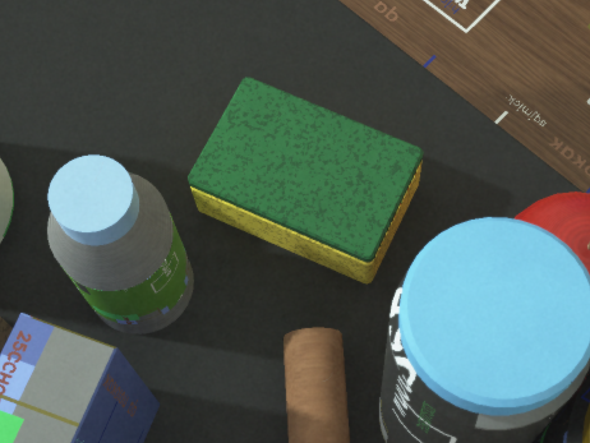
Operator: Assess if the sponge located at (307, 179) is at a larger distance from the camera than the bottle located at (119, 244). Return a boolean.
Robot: True
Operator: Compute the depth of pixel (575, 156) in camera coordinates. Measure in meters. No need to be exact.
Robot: About 1.17 meters from the camera.
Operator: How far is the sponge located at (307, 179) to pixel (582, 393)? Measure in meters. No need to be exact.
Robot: Around 0.17 meters.
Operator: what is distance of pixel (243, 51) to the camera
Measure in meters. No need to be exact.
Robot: Roughly 0.52 meters from the viewpoint.
